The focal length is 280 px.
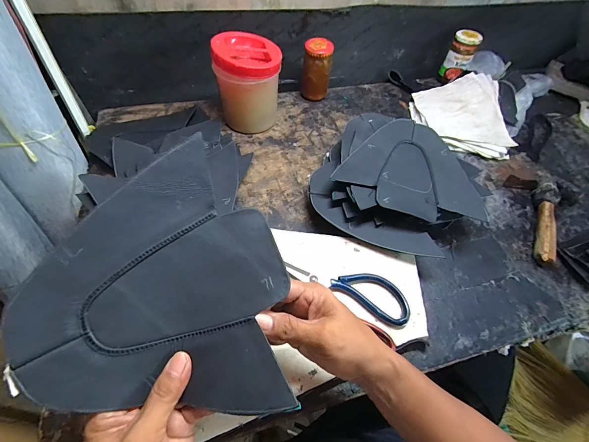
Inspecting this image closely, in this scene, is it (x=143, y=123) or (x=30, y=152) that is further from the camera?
(x=143, y=123)

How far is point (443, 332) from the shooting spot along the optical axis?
0.37 meters

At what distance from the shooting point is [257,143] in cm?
56.6

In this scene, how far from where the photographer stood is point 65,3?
0.50 meters

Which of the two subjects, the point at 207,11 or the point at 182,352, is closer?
the point at 182,352

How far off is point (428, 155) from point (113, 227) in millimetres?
460

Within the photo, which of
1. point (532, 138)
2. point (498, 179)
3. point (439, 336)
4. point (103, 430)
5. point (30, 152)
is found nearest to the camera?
point (103, 430)

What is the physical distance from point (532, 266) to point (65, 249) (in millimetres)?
582

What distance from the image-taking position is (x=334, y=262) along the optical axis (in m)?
0.40

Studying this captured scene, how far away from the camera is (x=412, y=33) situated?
2.225ft

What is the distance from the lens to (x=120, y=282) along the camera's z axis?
215 millimetres

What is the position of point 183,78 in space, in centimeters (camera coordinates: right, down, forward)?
(-25.4, -32.6, 64.9)

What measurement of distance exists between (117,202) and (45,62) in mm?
435

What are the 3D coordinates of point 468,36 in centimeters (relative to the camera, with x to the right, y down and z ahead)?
(39.9, -42.4, 65.3)

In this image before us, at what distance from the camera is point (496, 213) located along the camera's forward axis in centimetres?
50.4

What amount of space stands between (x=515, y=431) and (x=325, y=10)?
1.07 m

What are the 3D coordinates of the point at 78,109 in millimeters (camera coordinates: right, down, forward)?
(-392, -201, 515)

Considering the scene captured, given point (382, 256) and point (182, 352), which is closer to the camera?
point (182, 352)

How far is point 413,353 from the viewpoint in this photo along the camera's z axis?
13.86 inches

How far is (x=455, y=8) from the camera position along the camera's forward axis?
2.106 feet

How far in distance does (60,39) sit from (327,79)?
528 mm

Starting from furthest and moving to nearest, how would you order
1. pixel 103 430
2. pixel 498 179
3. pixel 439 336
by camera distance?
pixel 498 179 → pixel 439 336 → pixel 103 430

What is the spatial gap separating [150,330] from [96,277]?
0.184 ft
